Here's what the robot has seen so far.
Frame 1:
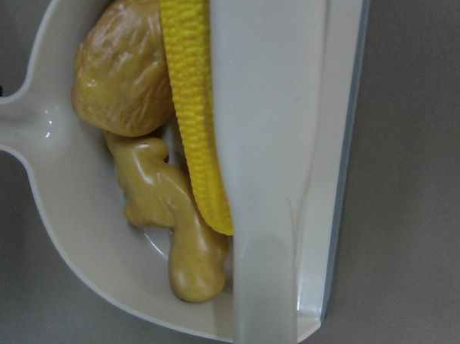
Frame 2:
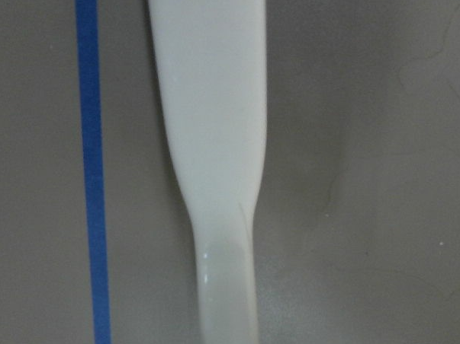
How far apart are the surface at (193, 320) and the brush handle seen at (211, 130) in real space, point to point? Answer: Roughly 4.8 in.
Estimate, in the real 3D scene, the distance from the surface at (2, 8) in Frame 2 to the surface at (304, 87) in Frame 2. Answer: Roughly 5.8 in.
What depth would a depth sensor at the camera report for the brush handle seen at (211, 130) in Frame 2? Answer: Roughly 6.6 in.
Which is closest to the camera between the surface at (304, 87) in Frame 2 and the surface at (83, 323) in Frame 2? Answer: The surface at (304, 87) in Frame 2.
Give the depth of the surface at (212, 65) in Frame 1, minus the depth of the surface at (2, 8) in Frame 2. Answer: -1.2 in.
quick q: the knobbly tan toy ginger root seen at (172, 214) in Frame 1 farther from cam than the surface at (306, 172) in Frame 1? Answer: Yes.
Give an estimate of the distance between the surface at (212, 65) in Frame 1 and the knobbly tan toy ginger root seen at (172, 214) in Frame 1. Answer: Roughly 3.9 in.
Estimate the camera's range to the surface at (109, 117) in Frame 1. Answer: Roughly 7.4 in.
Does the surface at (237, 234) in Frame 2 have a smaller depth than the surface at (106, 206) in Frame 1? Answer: Yes.
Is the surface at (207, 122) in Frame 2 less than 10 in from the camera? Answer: Yes.
